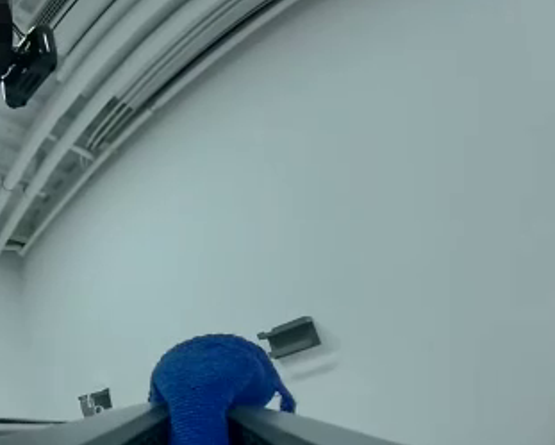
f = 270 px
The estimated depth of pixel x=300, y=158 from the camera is 1.08 metres.
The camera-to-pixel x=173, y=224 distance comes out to 1.22 metres.
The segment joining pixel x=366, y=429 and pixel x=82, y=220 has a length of 1.96 metres.
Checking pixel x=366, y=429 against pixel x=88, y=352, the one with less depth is pixel x=366, y=429.
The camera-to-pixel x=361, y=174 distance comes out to 0.98 metres.
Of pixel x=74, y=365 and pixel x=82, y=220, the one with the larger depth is pixel x=82, y=220.
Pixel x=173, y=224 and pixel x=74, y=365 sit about 1.14 metres from each other.
